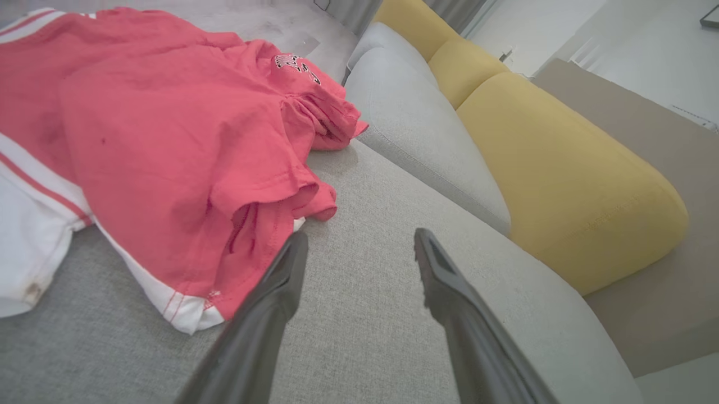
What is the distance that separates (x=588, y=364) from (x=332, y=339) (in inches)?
17.16

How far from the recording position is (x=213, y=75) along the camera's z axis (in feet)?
0.671

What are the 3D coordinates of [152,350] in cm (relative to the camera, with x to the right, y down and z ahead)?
(-10.2, 6.8, 13.1)

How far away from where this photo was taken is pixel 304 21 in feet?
7.409

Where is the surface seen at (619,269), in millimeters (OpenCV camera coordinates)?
(749, 159, 756)

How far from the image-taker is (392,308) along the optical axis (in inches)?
9.09

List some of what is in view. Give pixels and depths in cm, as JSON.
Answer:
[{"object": "garment", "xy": [157, 141], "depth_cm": 15.0}]

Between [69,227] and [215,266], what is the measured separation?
73 mm

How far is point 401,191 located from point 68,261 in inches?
13.02

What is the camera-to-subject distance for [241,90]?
0.704ft

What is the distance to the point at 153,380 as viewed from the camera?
0.411ft

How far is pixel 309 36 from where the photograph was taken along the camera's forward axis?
6.665ft

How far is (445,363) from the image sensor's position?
227mm

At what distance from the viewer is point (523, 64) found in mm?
1808

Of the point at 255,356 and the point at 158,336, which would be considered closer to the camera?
the point at 255,356

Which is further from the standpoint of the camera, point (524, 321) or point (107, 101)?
point (524, 321)

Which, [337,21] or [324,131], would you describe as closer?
[324,131]

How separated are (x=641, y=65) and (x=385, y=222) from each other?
77.29 inches
